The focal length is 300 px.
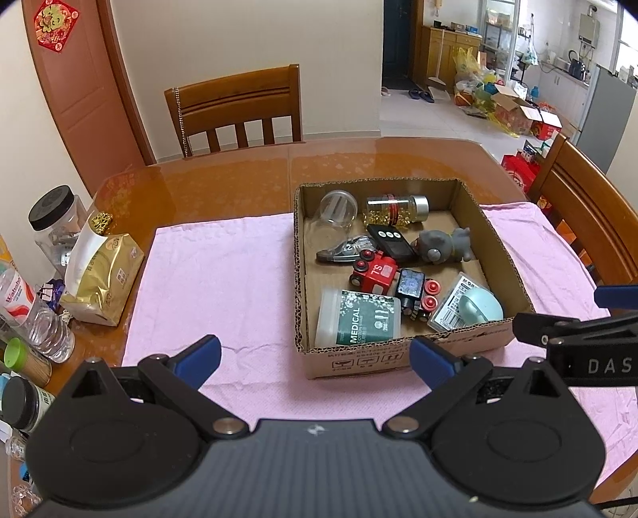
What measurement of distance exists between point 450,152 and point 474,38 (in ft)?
11.810

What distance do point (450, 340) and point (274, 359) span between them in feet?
0.621

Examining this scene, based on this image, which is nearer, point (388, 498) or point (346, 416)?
point (388, 498)

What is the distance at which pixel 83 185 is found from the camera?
1169mm

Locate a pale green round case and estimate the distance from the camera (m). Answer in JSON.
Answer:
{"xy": [481, 305], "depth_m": 0.295}

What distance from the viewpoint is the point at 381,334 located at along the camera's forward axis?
10.93 inches

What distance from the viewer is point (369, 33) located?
59.16 inches

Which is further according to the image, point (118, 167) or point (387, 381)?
point (118, 167)

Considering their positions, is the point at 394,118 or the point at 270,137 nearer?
the point at 270,137

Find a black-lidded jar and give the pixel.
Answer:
(54, 215)

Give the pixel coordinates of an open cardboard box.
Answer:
[311,279]

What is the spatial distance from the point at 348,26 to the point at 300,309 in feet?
6.609

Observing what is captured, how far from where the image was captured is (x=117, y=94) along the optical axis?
56.63 inches

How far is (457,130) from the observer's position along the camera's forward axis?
2326 millimetres

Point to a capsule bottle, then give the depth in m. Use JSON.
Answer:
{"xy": [397, 208], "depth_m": 0.394}

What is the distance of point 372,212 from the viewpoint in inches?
15.88

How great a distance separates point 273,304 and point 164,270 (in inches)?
7.30

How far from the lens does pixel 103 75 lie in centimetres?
124.2

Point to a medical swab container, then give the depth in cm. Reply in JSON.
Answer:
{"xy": [356, 322], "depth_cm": 28.4}

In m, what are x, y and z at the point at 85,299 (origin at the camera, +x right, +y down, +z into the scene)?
(-0.310, 0.044, 0.312)

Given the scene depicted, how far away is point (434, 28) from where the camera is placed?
7.990 feet

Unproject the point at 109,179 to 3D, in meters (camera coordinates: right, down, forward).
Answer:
(-0.535, -0.230, 0.613)

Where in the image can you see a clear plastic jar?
(333, 213)
